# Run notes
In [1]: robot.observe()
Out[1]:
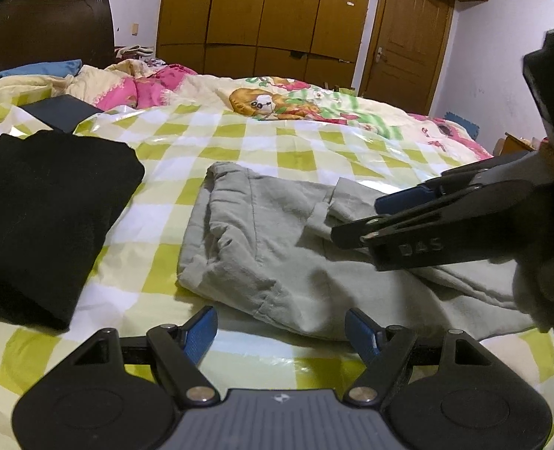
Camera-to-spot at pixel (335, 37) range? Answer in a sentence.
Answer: The estimated depth of the spot at pixel (335, 37) from the camera is 187.4 centimetres.
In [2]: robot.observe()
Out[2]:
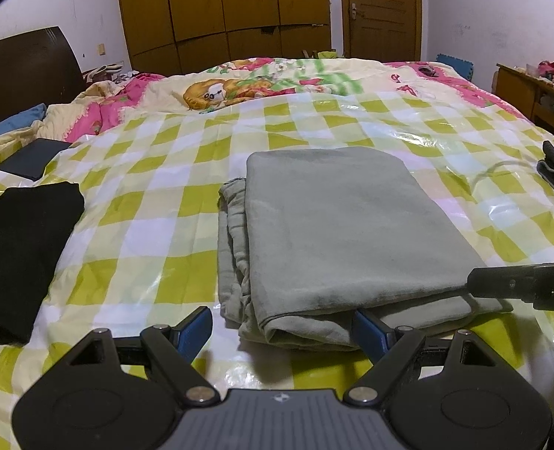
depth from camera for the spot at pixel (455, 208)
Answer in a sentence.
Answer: The spot at pixel (455, 208) lies at roughly 27.9 centimetres from the camera.
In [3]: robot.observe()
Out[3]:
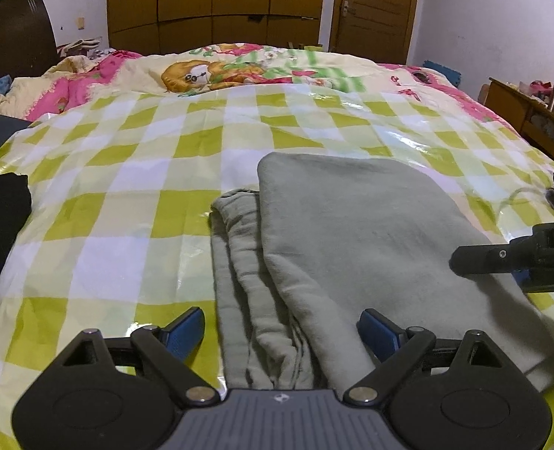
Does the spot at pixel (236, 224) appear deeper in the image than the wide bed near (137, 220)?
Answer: No.
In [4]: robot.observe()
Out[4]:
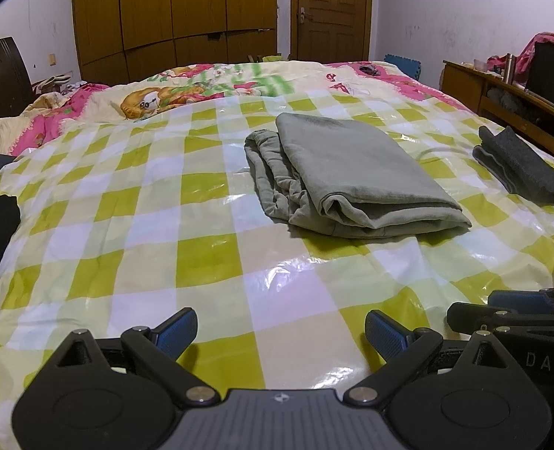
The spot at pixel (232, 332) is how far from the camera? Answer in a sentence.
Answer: Seen from the camera, the spot at pixel (232, 332) lies at a depth of 16.7 centimetres.
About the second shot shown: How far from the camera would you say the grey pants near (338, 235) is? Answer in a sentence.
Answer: Judging by eye, the grey pants near (338, 235) are 20.1 centimetres from the camera.
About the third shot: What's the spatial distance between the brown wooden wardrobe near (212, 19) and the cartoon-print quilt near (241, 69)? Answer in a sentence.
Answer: Taking depth into account, the brown wooden wardrobe near (212, 19) and the cartoon-print quilt near (241, 69) are 161.7 centimetres apart.
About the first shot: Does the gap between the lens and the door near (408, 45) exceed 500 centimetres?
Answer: No.
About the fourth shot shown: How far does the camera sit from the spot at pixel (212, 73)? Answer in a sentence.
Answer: The spot at pixel (212, 73) lies at roughly 93.8 centimetres from the camera.
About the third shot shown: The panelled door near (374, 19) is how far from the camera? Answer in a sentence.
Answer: The camera is separated from the panelled door near (374, 19) by 214.3 centimetres.
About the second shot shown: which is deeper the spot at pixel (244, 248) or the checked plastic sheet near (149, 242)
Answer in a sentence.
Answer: Looking at the spot at pixel (244, 248) and the checked plastic sheet near (149, 242), the one further back is the checked plastic sheet near (149, 242).
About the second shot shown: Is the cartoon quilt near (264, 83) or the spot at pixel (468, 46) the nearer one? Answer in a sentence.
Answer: Out of the cartoon quilt near (264, 83) and the spot at pixel (468, 46), closest to the camera is the cartoon quilt near (264, 83).
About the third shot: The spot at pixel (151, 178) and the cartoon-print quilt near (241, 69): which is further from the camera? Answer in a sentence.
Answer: When the spot at pixel (151, 178) and the cartoon-print quilt near (241, 69) are compared by camera distance, the farther is the cartoon-print quilt near (241, 69).
